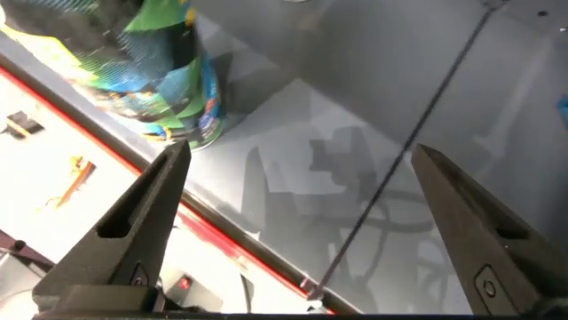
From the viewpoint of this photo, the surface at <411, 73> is 0.26 m away.
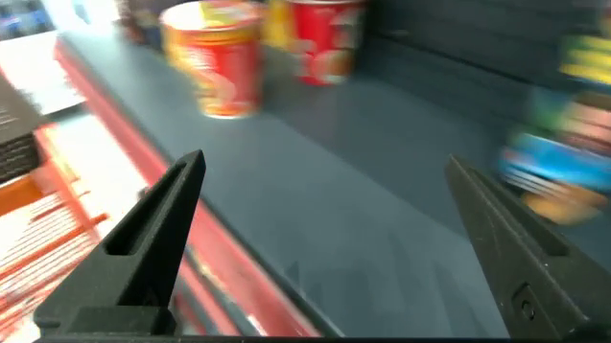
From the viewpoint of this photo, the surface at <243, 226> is 0.27 m away.
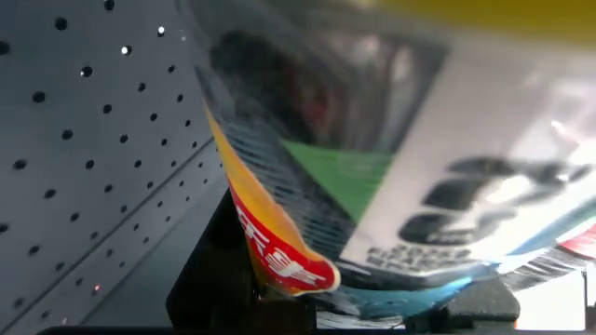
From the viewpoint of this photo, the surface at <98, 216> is 0.20 m away.
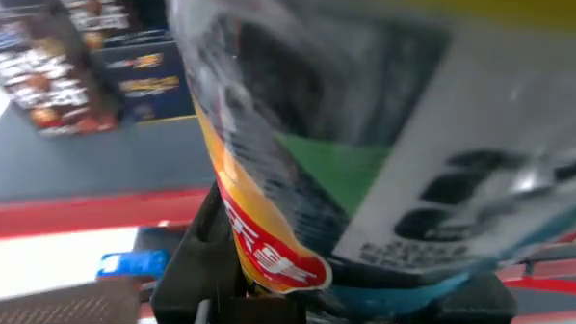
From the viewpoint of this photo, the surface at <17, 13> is 0.28 m away.
